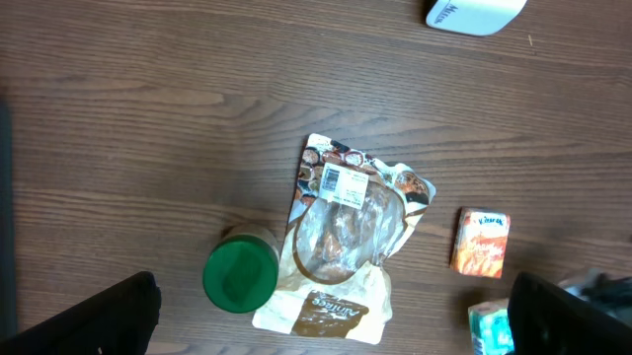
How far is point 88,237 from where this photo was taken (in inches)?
13.62

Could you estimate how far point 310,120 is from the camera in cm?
36.5

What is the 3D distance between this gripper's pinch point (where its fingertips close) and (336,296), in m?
0.27

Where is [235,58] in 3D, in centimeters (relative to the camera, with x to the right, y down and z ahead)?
(-9.1, -13.2, 35.4)

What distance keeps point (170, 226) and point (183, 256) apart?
37mm

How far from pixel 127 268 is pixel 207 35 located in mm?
273

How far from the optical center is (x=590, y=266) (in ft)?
1.34

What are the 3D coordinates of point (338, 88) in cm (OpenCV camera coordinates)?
(2.3, -10.3, 36.7)

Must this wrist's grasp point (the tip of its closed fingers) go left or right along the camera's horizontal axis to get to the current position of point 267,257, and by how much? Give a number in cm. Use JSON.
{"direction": "left", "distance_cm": 4.4}

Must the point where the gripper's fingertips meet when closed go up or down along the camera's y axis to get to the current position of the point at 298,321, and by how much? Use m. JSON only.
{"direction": "down", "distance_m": 0.124}

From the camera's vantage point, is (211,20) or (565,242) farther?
(565,242)

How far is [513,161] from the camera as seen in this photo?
39.3 cm

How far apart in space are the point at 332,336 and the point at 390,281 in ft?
0.30

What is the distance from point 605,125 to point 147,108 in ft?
1.82

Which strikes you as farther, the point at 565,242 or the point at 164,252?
the point at 565,242

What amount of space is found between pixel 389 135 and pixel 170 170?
251 mm

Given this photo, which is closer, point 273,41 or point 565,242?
point 273,41

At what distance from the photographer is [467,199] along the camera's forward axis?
38.9 centimetres

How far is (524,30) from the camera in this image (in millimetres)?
388

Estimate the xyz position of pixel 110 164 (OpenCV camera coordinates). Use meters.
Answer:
(-0.226, -0.015, 0.345)

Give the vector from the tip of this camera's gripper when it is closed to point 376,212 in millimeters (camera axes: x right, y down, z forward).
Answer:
(65, 4, 253)

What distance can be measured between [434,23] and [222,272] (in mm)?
348

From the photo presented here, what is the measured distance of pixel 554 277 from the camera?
15.96 inches

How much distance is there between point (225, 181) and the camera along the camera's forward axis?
35.8 centimetres

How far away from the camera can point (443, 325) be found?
1.288 feet
